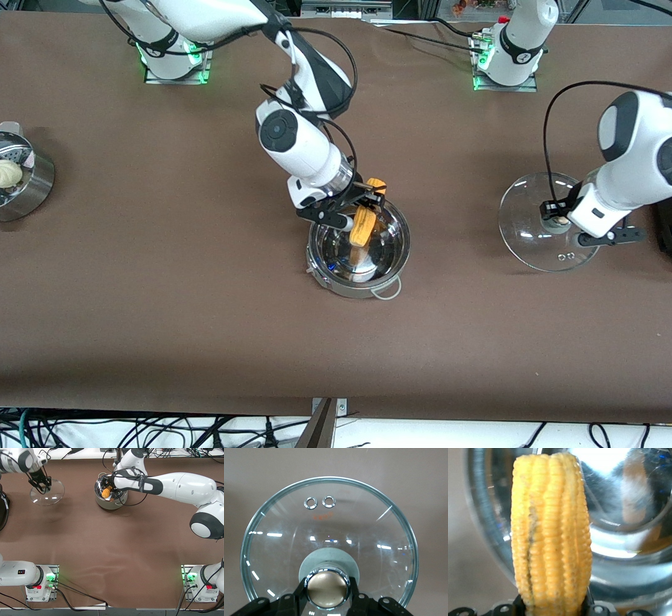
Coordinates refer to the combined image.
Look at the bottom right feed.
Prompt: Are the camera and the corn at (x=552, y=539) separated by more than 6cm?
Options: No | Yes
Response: Yes

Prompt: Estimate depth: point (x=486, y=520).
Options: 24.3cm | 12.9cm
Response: 24.3cm

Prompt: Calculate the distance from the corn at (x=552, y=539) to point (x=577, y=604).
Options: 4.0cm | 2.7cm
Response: 4.0cm

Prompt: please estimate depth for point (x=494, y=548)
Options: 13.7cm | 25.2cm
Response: 25.2cm

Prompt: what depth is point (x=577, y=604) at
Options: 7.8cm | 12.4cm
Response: 12.4cm

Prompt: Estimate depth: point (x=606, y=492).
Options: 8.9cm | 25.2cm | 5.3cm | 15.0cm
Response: 25.2cm

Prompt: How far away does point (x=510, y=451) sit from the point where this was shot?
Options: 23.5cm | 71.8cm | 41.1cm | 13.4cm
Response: 23.5cm

